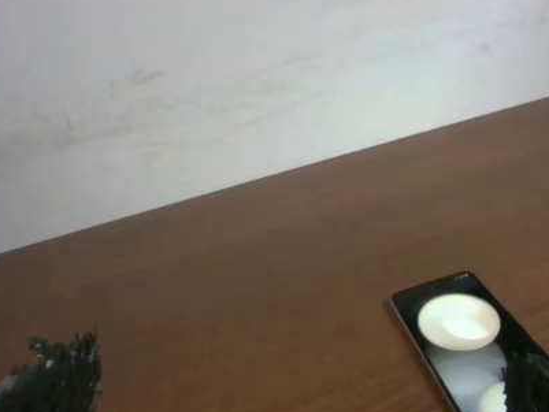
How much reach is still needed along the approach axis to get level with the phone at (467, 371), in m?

0.140 m

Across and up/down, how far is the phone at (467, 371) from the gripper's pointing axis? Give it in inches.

Right: 3.9 in, then down: 5.5 in

